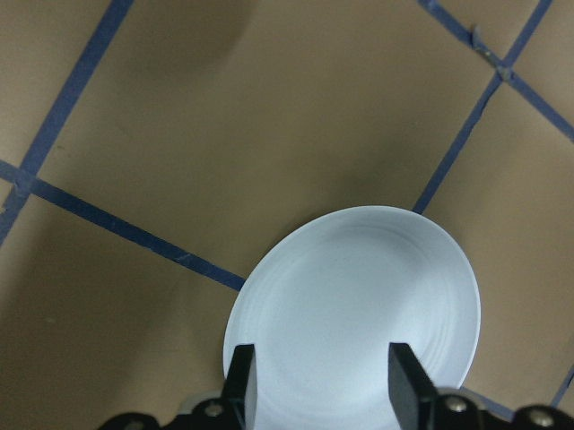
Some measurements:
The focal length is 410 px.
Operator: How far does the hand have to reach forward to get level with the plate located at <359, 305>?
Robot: Looks like 18.0 cm.
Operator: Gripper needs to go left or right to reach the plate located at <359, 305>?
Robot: I'd say right.
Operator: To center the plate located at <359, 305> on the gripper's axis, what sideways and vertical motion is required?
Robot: Move the gripper 4.5 cm to the right and 3.5 cm down.
